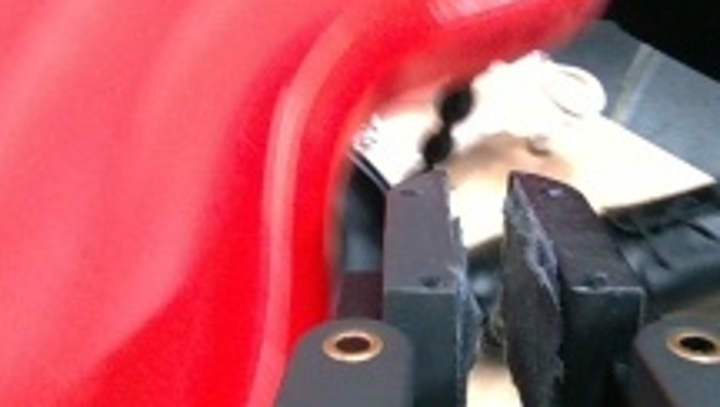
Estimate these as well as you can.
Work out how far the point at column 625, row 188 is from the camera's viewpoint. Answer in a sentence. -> The point at column 625, row 188 lies at roughly 56.7 centimetres from the camera.
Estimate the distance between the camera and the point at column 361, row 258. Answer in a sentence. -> The distance between the camera and the point at column 361, row 258 comes out to 35.5 centimetres.
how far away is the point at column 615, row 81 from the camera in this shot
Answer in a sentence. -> The point at column 615, row 81 has a depth from the camera of 156.8 centimetres.
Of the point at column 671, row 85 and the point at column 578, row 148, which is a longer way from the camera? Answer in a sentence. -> As for the point at column 671, row 85 and the point at column 578, row 148, the farther away is the point at column 671, row 85.
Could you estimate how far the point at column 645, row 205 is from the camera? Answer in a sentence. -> From the lens, the point at column 645, row 205 is about 46.7 centimetres away.
